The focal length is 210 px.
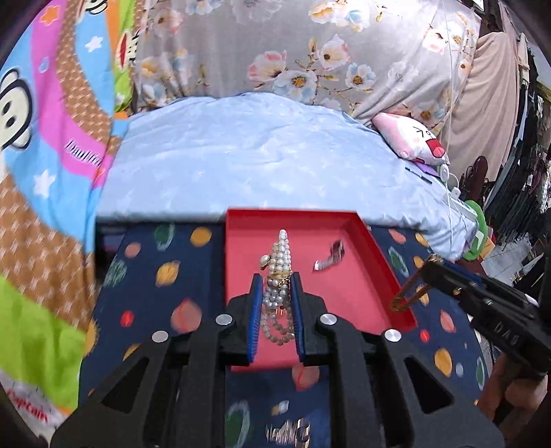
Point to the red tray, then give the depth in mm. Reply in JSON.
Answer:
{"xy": [348, 300], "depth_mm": 292}

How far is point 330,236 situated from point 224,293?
0.220 meters

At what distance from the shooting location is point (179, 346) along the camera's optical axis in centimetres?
6.8

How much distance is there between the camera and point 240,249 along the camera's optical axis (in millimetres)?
334

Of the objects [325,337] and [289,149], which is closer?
[325,337]

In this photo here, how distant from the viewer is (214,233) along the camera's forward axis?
35.0cm

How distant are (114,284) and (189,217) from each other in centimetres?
17.0

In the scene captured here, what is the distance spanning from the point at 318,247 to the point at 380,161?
0.534m

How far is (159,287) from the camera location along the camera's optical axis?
0.259 meters

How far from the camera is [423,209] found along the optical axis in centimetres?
49.2

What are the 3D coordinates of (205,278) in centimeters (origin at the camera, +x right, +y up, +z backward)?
(-10.1, -7.9, -28.5)

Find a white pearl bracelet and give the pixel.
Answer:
[281, 253]

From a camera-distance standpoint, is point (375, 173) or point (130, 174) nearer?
point (130, 174)

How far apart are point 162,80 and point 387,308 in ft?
3.906

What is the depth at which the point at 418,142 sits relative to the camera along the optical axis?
30.32 inches

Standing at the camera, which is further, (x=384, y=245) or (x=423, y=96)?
(x=423, y=96)

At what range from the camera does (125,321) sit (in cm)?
20.7

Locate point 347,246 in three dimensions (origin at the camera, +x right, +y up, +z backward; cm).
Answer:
(13.4, -4.2, -37.7)

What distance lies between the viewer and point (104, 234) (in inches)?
11.75

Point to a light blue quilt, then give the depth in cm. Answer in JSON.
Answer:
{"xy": [258, 162], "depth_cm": 48.7}
